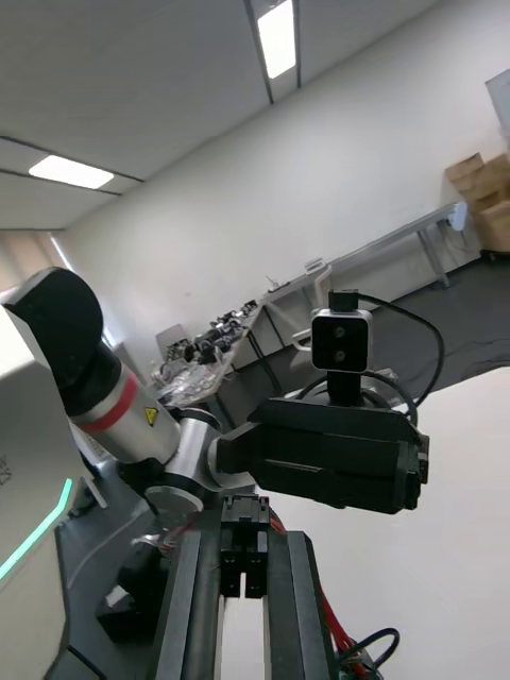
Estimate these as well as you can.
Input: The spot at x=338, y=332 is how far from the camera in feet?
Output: The picture puts the spot at x=338, y=332 at a depth of 1.0 ft.
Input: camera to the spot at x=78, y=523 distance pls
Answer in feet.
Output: The distance between the lens and the spot at x=78, y=523 is 11.4 ft.
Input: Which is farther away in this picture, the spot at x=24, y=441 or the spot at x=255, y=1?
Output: Between the spot at x=24, y=441 and the spot at x=255, y=1, the one lying at greater depth is the spot at x=255, y=1.
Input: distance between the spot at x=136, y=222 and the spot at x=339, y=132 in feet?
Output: As the crow flies, the spot at x=136, y=222 to the spot at x=339, y=132 is 9.2 ft.
